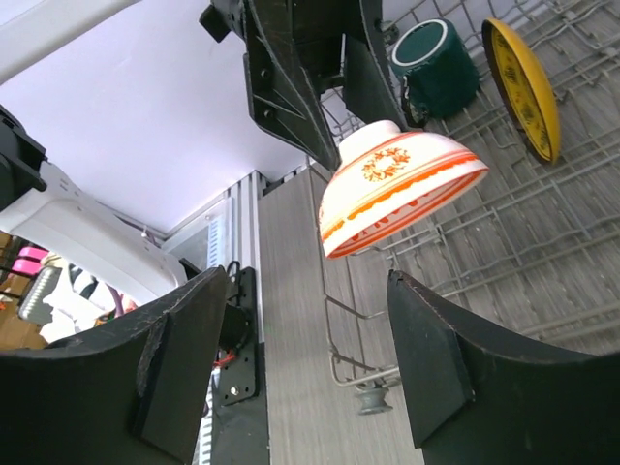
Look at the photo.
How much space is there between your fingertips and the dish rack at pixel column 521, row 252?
11.6 inches
